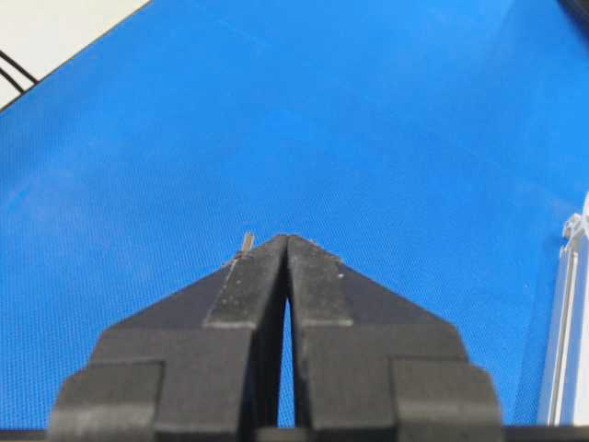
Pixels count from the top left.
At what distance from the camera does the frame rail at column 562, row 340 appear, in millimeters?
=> 277 millimeters
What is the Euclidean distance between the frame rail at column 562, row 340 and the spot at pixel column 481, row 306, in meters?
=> 0.039 meters
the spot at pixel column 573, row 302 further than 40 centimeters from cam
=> No
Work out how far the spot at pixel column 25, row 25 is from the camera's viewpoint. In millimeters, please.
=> 345 millimeters
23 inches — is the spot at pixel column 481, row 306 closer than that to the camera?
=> Yes
